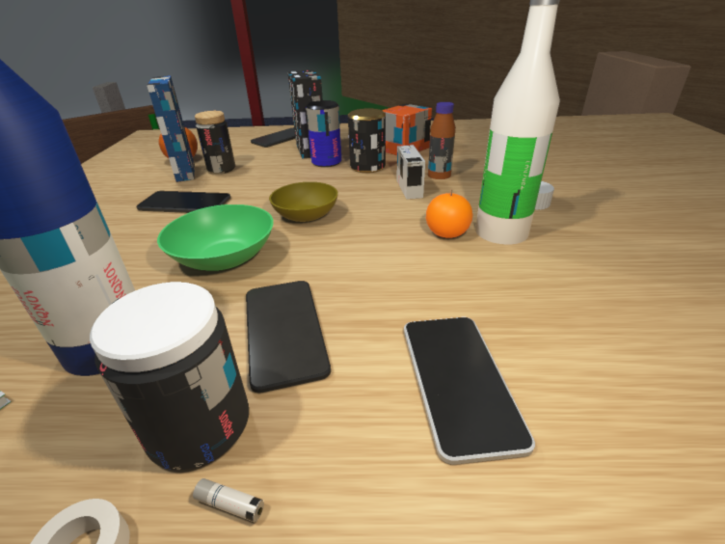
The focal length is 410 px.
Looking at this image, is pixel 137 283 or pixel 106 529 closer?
pixel 106 529

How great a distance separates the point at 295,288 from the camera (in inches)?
19.36

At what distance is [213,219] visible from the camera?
1.995 feet

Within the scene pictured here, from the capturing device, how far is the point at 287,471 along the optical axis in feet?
1.024

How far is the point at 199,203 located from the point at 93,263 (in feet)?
1.235

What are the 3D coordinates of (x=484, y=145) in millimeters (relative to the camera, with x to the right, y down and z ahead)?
(284, -295, 947)

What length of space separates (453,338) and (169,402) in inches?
10.49

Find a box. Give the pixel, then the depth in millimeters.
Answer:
[407, 127], 860 millimeters

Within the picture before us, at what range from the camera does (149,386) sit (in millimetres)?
255

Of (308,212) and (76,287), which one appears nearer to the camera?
(76,287)

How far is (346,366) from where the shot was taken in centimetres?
39.9

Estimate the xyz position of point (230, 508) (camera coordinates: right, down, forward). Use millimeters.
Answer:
(-91, 163, 280)

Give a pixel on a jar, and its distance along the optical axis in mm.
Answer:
(215, 142), 803 mm

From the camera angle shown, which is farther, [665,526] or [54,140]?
[54,140]

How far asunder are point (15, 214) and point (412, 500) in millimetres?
361

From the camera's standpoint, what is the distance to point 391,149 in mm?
908

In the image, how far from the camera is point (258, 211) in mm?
597

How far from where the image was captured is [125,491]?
0.990 ft

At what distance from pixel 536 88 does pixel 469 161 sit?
0.392m

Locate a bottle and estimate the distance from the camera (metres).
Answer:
(442, 142), 0.743 metres
